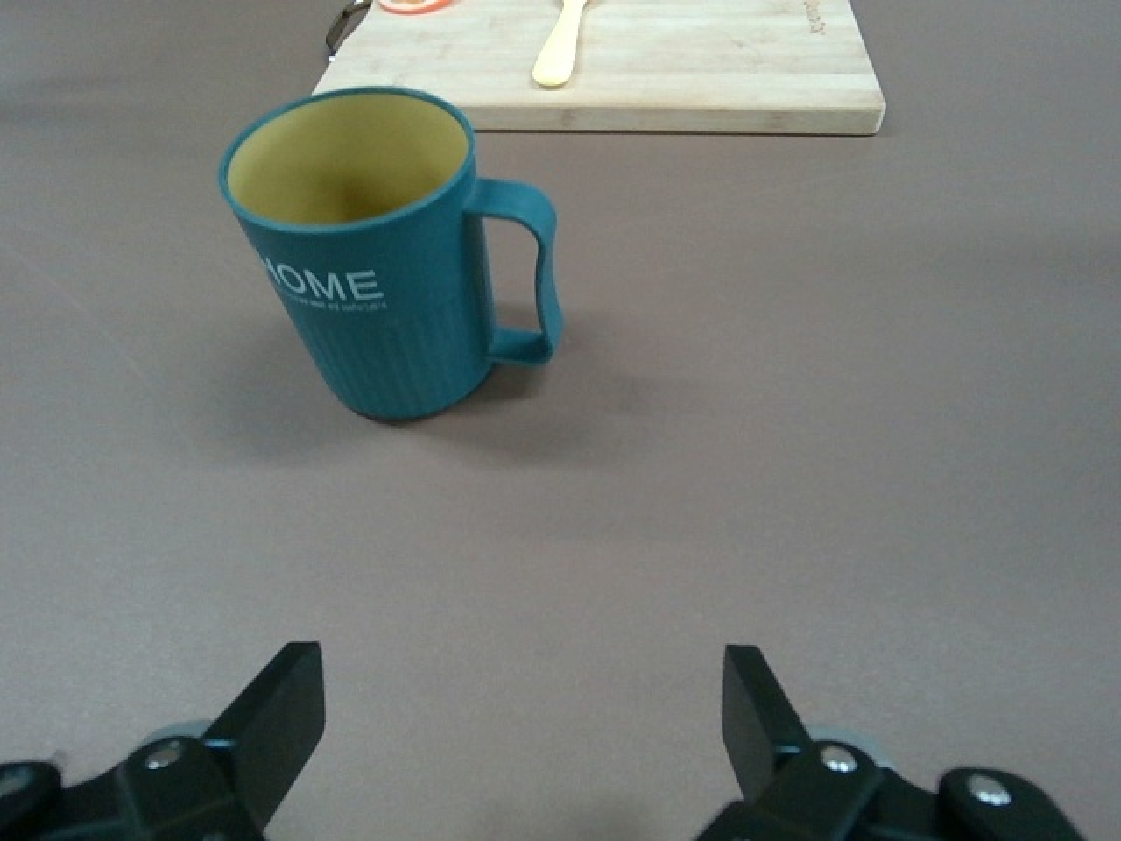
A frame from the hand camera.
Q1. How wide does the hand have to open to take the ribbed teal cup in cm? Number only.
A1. 8.8

